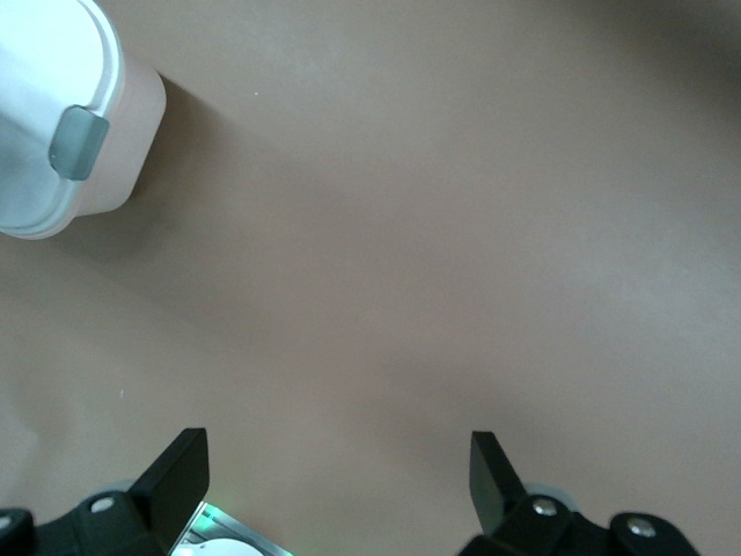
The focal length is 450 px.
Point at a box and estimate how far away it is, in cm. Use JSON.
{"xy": [133, 129], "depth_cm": 49.4}
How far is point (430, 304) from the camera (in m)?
0.58
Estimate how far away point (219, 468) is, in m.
0.64
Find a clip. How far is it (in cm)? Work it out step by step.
Position in the image: (80, 141)
Endpoints: (62, 177), (90, 110)
Size in the image = √((90 - 62)² + (177 - 110)²) = 73 px
Physical size ≈ 7.2 cm
Depth = focal length × physical size / size in the image = 450 × 7.2 / 73 = 44.4 cm
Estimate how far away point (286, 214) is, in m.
0.57
